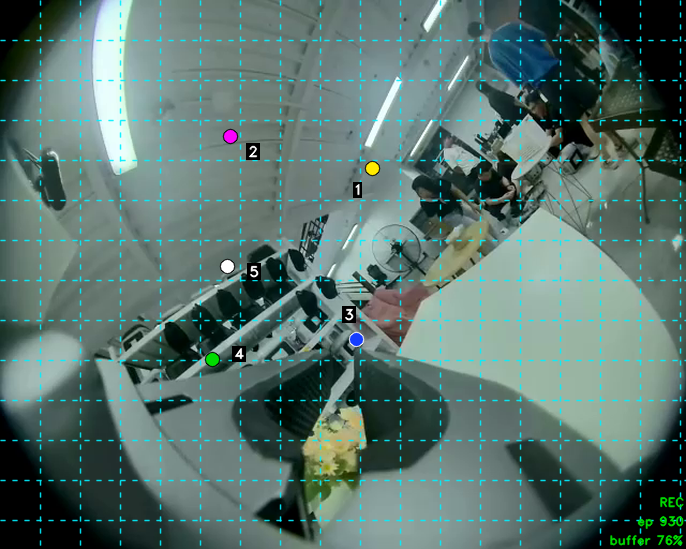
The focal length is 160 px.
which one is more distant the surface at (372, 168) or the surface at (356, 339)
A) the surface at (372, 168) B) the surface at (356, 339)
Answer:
A
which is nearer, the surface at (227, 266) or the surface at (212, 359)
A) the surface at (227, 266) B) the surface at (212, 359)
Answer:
B
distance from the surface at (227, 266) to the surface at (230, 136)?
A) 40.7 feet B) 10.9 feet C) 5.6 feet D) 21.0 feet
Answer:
C
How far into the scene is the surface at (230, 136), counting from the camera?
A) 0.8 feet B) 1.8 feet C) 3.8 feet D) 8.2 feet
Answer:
C
